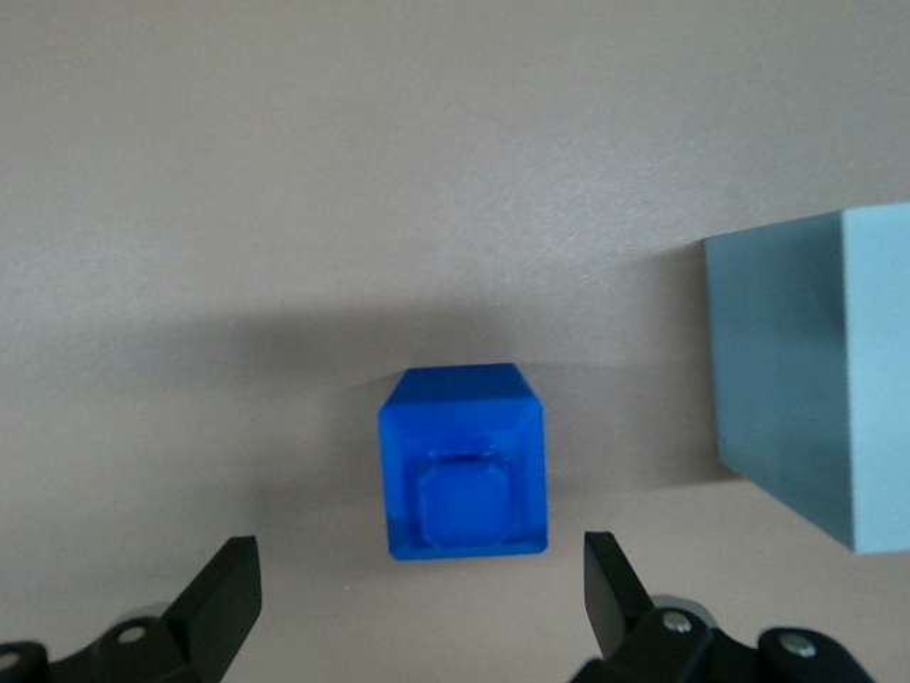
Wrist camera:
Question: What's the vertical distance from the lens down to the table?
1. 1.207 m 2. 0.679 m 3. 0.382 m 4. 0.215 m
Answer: 4

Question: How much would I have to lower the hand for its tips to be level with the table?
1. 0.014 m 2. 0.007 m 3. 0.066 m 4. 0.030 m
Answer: 3

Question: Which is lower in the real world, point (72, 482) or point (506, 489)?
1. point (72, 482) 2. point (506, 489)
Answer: 1

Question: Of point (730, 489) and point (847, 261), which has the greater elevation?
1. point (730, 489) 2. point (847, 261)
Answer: 2

